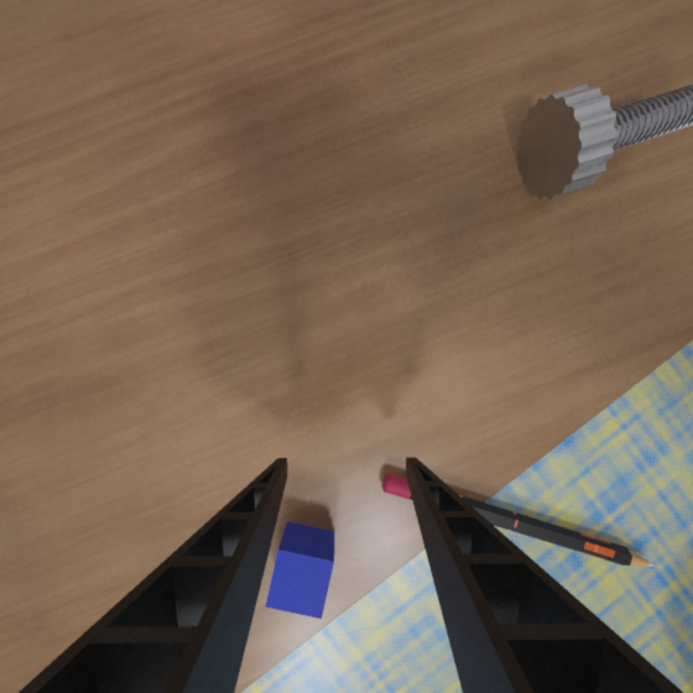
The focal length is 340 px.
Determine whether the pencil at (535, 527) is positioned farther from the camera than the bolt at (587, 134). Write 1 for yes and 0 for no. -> 1
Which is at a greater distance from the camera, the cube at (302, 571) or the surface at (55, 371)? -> The surface at (55, 371).
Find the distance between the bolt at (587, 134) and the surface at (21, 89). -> ~241 millimeters.
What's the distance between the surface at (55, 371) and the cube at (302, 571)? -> ~138 millimeters.
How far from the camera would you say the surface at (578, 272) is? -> ~157 millimeters.
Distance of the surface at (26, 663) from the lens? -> ~147 millimeters.
